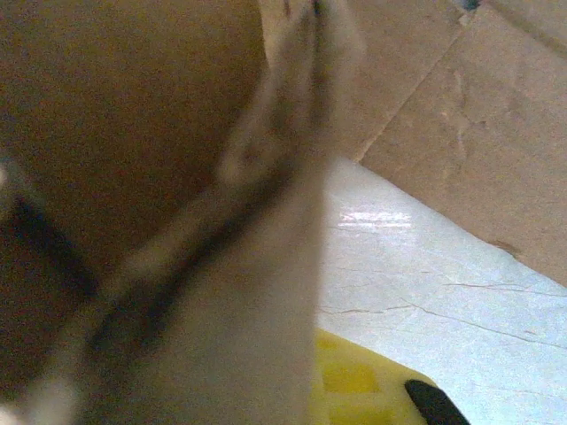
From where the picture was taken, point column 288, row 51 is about 0.08 m away.
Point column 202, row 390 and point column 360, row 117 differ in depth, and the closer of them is point column 202, row 390.
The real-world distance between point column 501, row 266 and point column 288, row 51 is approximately 0.10 m.
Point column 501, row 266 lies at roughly 0.11 m from the camera.
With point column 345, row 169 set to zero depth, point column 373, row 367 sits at -0.04 m.
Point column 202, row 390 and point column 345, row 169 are 0.07 m apart.
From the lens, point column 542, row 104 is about 0.08 m away.
